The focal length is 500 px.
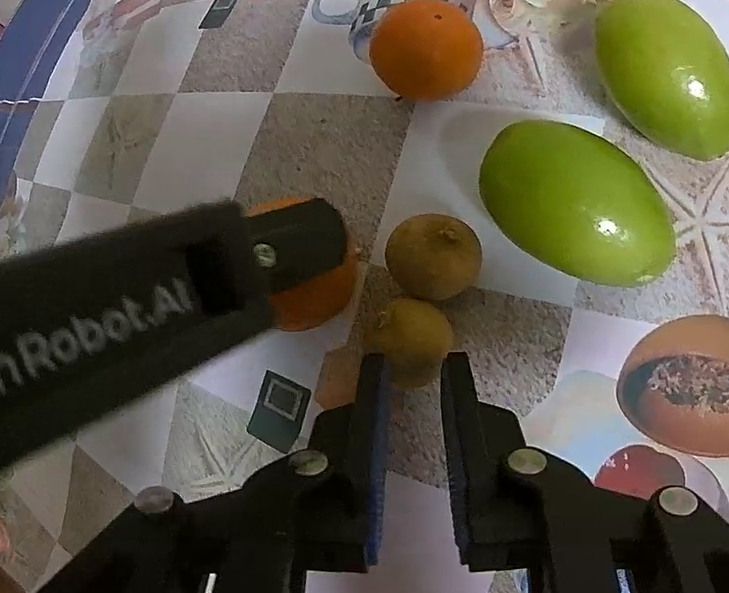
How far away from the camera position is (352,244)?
0.549 ft

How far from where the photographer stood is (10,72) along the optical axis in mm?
364

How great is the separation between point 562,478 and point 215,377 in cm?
13.9

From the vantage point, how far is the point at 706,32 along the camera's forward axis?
0.315 feet

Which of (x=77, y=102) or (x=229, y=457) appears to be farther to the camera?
(x=77, y=102)

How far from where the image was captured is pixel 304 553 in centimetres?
6.9

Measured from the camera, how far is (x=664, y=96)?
0.10 meters

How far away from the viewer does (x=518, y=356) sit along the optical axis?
0.454 feet

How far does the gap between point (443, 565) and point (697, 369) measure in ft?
0.31

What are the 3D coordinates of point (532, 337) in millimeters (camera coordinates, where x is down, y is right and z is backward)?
(13, 48, -138)

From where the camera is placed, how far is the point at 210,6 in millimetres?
230

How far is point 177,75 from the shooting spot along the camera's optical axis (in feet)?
0.75

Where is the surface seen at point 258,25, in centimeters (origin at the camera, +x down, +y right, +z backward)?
(-12.8, -5.4, -20.9)

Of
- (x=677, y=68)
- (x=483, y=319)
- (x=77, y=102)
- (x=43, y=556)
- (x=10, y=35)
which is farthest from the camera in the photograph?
(x=10, y=35)

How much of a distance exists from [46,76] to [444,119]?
0.34 m

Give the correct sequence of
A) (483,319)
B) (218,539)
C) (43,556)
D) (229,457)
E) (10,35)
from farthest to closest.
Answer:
(10,35)
(43,556)
(229,457)
(483,319)
(218,539)

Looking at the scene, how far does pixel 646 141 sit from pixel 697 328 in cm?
6.0

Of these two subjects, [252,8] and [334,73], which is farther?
[252,8]

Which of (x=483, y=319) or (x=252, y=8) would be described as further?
(x=252, y=8)

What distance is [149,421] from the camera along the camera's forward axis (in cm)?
19.4

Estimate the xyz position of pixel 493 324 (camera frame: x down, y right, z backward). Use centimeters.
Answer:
(0.9, 3.8, -14.3)

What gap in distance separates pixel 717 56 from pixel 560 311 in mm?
87
